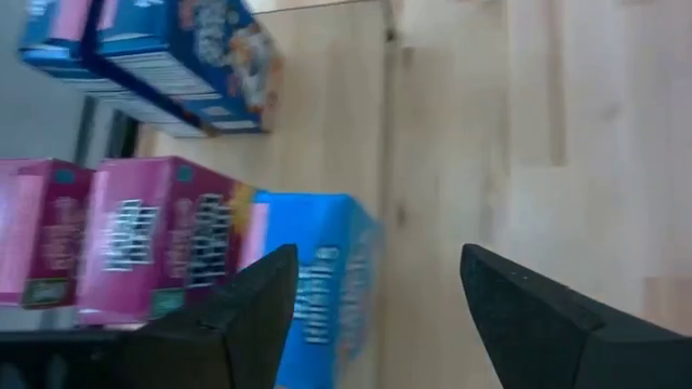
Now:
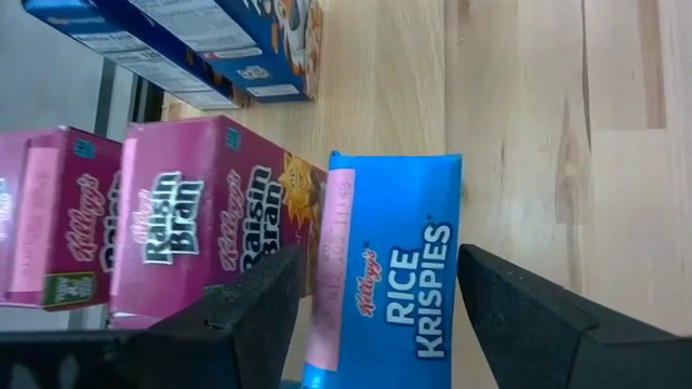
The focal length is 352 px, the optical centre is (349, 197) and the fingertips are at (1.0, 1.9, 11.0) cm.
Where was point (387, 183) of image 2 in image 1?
[295, 211]
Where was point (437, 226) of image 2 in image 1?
[328, 247]
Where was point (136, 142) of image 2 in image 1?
[107, 174]
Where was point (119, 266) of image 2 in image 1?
[88, 273]
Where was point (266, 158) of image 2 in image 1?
[216, 187]
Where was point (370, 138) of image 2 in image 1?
[318, 166]
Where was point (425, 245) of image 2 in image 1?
[317, 261]
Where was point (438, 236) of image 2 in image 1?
[329, 254]
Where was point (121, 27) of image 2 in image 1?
[102, 75]
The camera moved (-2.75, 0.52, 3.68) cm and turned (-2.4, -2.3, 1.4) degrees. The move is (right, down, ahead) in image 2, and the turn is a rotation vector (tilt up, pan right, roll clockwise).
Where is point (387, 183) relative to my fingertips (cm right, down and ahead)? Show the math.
Same point in image 1: (295, 211)
Lens distortion: small
Without the rotation = (295, 211) rotated by (2.4, 2.3, -1.4) degrees = (310, 197)
Disparity in x = 310 - 387 = -77 px
Pixels from centre = 310 - 349 = -39 px
Depth = (focal length · move right - pixels from centre · move ahead) / disparity = (352 · (-2.75) - (-39) · 3.68) / (-77) = (-968 - (-143.52)) / (-77) = -824.48 / (-77) = 10.7 cm
Right of the camera = (x - centre x) · depth / focal length = (387 - 349) · 10.7 / 352 = 1.2 cm
Down from the camera = (y - centre y) · depth / focal length = (183 - 197) · 10.7 / 352 = -0.4 cm
From the fingertips = (right, down, depth) - fingertips = (1.2, -0.4, 10.7) - (1.0, 1.9, 11.0) = (0.2, -2.3, -0.3) cm
Between the fingers? no
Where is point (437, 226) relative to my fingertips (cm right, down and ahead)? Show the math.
Same point in image 1: (328, 247)
Lens distortion: small
Without the rotation = (328, 247) rotated by (2.4, 2.3, -1.4) degrees = (343, 232)
Disparity in x = 343 - 437 = -94 px
Pixels from centre = 343 - 349 = -6 px
Depth = (focal length · move right - pixels from centre · move ahead) / disparity = (352 · (-2.75) - (-6) · 3.68) / (-94) = (-968 - (-22.08)) / (-94) = -945.92 / (-94) = 10.1 cm
Right of the camera = (x - centre x) · depth / focal length = (437 - 349) · 10.1 / 352 = 2.5 cm
Down from the camera = (y - centre y) · depth / focal length = (226 - 197) · 10.1 / 352 = 0.8 cm
From the fingertips = (right, down, depth) - fingertips = (2.5, 0.8, 10.1) - (1.0, 1.9, 11.0) = (1.5, -1.1, -0.9) cm
Between the fingers? maybe
